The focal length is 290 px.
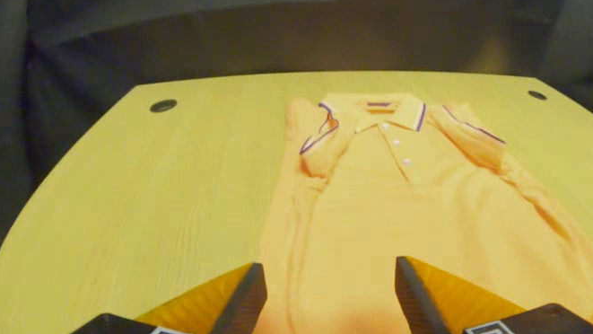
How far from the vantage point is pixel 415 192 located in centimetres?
30.0

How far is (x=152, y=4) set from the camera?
1.721 feet

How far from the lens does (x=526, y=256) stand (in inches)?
8.01

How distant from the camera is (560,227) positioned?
0.697 feet

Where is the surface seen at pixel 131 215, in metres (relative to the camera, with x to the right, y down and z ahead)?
(-0.197, 0.069, 0.297)

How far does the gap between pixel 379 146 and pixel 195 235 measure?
26.2cm

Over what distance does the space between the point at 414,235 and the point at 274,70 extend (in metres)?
0.536

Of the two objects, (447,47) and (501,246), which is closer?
(501,246)

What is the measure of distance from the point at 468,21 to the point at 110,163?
811 mm

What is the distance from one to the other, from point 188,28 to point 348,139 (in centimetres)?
49.9

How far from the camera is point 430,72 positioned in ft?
2.040

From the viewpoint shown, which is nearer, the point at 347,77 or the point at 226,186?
the point at 226,186

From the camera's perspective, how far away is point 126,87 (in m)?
0.670

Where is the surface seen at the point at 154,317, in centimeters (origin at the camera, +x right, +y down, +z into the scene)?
(-5.8, 6.9, 9.0)

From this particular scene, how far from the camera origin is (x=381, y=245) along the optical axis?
0.250 m

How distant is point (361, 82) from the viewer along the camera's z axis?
577mm

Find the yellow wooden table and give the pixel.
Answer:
(139, 197)

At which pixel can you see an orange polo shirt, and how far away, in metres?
(399, 205), 0.288 metres

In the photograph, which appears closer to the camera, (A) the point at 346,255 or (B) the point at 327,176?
(A) the point at 346,255
